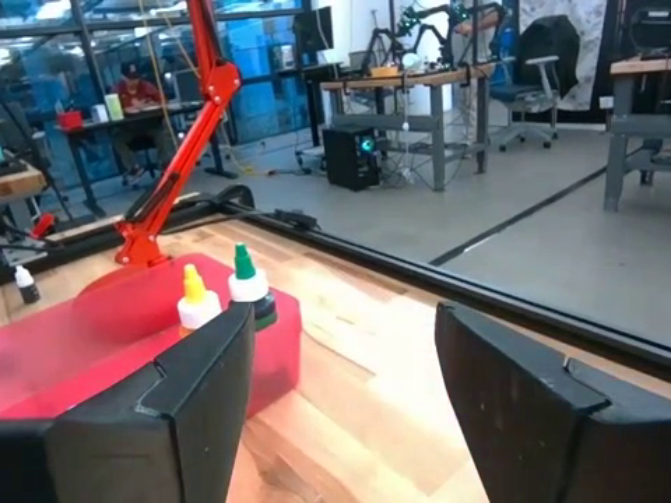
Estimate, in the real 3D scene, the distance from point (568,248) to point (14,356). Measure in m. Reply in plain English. The actual distance between point (568,248) and point (14,356) is close to 2.399 meters.
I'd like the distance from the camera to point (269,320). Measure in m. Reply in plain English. Point (269,320) appears at a camera distance of 0.324 meters.
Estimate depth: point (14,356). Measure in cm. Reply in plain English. From where the picture was taken, point (14,356) is about 36.2 centimeters away.
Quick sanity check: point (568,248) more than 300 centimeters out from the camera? no
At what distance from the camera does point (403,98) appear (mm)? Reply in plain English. In this image, the depth of point (403,98) is roughly 3436 millimeters.
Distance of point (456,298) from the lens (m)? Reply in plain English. Point (456,298) sits 0.453 meters from the camera.
